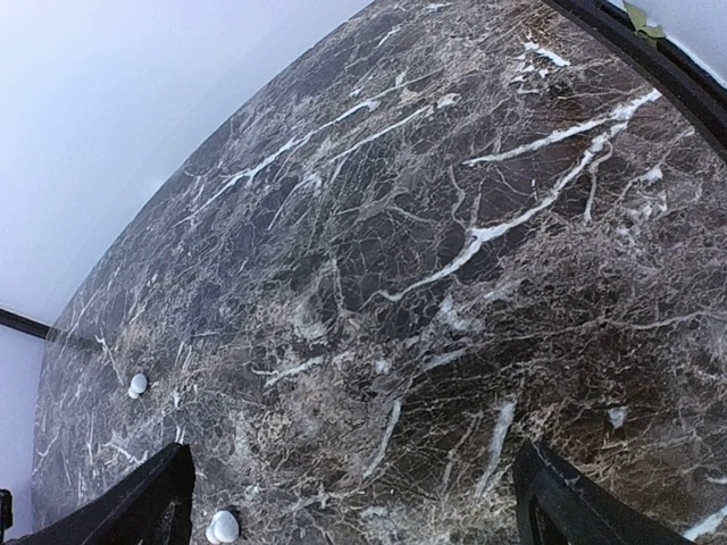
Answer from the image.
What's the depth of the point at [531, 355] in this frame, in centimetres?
14.8 centimetres
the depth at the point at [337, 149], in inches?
10.9 inches
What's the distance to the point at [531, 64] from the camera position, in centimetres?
19.8 centimetres
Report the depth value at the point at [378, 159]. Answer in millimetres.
245 millimetres
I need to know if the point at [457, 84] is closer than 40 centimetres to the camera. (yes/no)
Yes
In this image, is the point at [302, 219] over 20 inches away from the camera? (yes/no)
No
